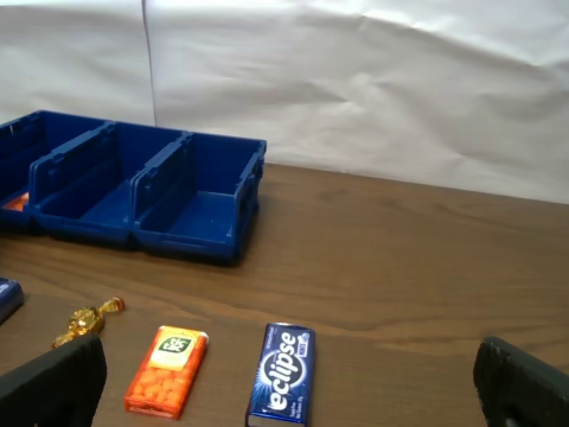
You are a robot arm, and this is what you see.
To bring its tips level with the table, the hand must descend 17 centimetres.
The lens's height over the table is 25 centimetres.
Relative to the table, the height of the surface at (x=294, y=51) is 17 centimetres.
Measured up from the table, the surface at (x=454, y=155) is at 6 centimetres.
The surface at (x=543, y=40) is 22 centimetres above the table.
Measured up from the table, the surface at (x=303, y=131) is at 6 centimetres.
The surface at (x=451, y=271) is 0 centimetres above the table.
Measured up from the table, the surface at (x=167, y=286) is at 0 centimetres.
